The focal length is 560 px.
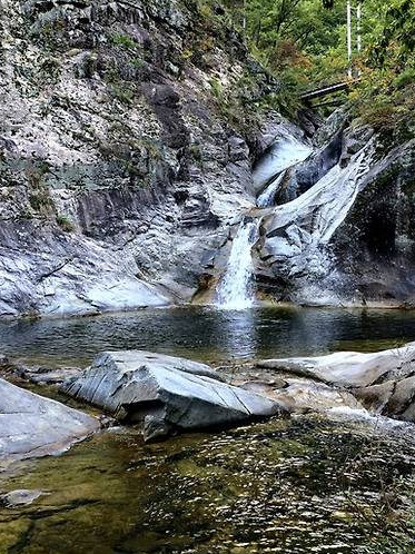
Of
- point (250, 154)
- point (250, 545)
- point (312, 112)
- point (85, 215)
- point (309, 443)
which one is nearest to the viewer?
point (250, 545)

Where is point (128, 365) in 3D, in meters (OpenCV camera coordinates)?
(-1.18, 1.28, 8.40)

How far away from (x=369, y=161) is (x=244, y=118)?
36.0 feet

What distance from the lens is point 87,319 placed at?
17424 mm

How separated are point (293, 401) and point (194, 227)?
54.4ft

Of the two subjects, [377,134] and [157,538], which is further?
[377,134]

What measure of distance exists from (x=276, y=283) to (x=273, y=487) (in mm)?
16950

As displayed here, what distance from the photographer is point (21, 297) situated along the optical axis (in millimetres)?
17868

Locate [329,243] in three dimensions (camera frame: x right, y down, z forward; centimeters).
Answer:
(477, -139, 2204)

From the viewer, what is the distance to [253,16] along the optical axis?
132 feet

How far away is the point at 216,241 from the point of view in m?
24.1

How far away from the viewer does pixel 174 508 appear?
5180mm

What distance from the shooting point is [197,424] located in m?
7.27

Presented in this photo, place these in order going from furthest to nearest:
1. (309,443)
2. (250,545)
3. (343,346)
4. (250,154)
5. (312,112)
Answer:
(312,112)
(250,154)
(343,346)
(309,443)
(250,545)

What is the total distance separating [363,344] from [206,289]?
32.9 feet

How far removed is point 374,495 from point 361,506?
273 millimetres

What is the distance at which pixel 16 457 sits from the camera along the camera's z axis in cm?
619

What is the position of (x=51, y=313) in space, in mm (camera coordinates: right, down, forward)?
(-5045, 1128, 18042)

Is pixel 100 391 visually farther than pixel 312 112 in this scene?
No

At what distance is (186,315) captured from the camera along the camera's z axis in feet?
61.8

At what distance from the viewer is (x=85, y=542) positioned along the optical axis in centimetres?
449

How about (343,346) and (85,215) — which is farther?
(85,215)

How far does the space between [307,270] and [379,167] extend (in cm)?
502
